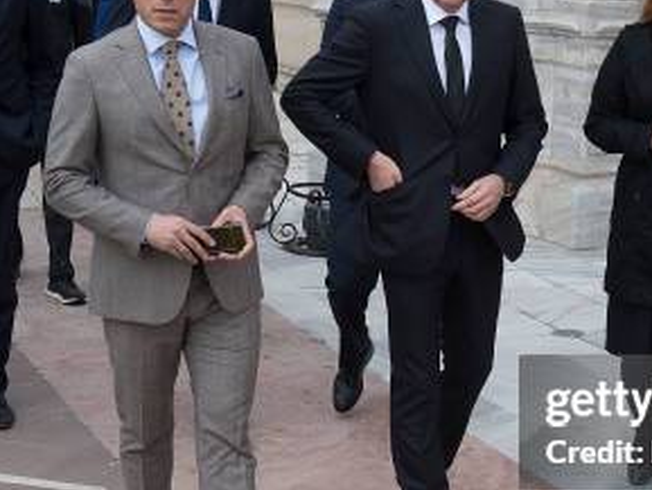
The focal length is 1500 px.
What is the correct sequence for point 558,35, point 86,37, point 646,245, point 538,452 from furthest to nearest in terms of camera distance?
point 558,35 → point 86,37 → point 538,452 → point 646,245

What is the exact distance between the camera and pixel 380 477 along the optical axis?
5.36m

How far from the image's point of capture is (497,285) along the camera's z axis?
4.46m

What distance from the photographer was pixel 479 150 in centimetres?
438

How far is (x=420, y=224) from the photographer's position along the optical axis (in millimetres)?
4283

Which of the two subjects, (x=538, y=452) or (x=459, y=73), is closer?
(x=459, y=73)

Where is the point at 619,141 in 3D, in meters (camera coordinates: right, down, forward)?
(0.93, -0.33, 4.73)

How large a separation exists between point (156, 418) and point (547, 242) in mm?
5218

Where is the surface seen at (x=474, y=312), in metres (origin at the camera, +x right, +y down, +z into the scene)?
(0.44, 0.20, 4.43)

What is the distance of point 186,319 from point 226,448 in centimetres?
37

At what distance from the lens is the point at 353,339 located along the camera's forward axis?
6.09m

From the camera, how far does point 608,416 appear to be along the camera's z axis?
5.84m

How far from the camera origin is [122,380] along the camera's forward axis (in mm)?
4154

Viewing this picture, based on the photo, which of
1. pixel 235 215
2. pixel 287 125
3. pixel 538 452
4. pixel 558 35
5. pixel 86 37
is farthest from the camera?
pixel 287 125

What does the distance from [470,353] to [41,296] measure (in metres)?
4.04

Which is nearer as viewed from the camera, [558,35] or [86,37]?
[86,37]

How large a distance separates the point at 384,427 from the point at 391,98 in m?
1.96

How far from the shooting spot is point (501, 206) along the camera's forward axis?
4.40 meters

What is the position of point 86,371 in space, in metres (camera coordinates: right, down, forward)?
(-1.06, 0.56, 6.69)

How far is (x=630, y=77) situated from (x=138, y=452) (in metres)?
1.94

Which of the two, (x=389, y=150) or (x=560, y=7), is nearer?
(x=389, y=150)

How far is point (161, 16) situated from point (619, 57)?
63.0 inches

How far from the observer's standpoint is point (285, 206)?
32.6ft
